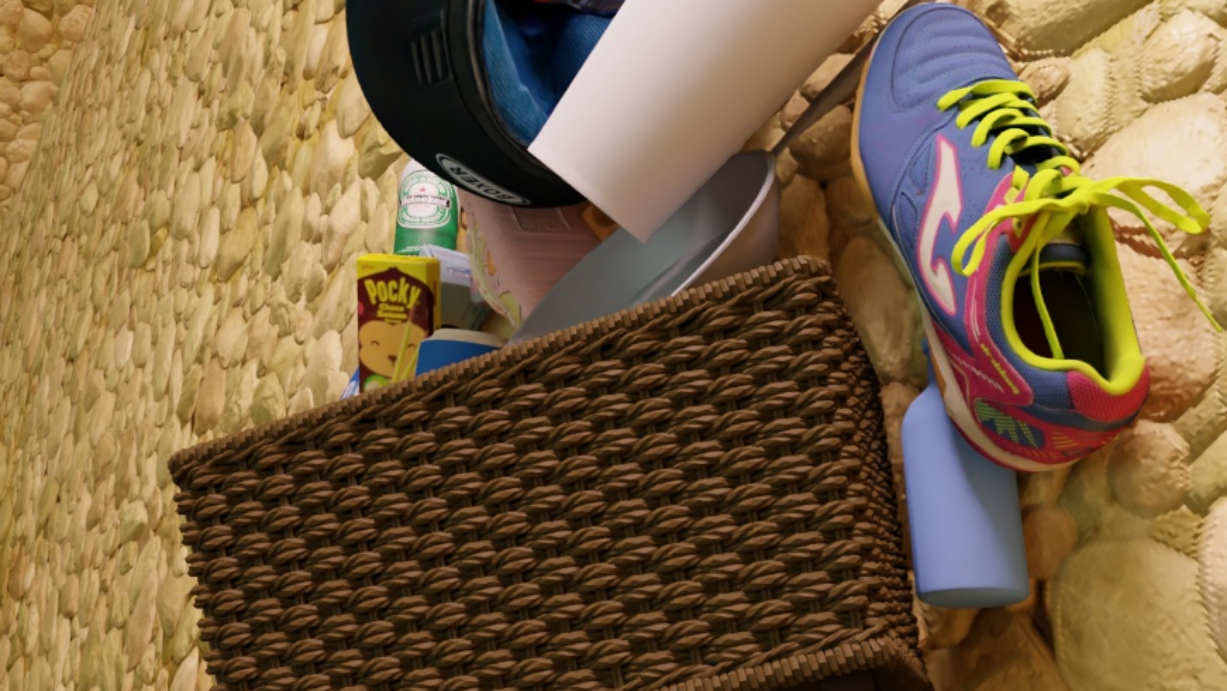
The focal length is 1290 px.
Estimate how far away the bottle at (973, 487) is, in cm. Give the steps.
Edges: (930, 362), (961, 609)
Actual size parallel to the image plane ~ 11.3 cm
Apparent size = sqrt((961 - 930)**2 + (609 - 362)**2) = 249 px
Distance from the camera = focal length * actual size / apparent size = 1290 * 11.3 / 249 = 58.5 cm
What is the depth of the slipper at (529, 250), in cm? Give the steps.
Edges: (465, 240), (601, 240)
Actual size parallel to the image plane ~ 9.2 cm
Apparent size = 601 - 465 = 136 px
Distance from the camera = focal length * actual size / apparent size = 1290 * 9.2 / 136 = 87.3 cm
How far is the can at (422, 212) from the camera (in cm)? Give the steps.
Edges: (410, 159), (410, 254)
Actual size parallel to the image plane ~ 8.0 cm
Apparent size = 254 - 159 = 95 px
Distance from the camera = focal length * actual size / apparent size = 1290 * 8.0 / 95 = 108.6 cm
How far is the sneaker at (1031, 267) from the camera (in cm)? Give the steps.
Edges: (853, 130), (1149, 380)
Actual size parallel to the image plane ~ 17.2 cm
Apparent size = sqrt((1149 - 853)**2 + (380 - 130)**2) = 387 px
Distance from the camera = focal length * actual size / apparent size = 1290 * 17.2 / 387 = 57.3 cm
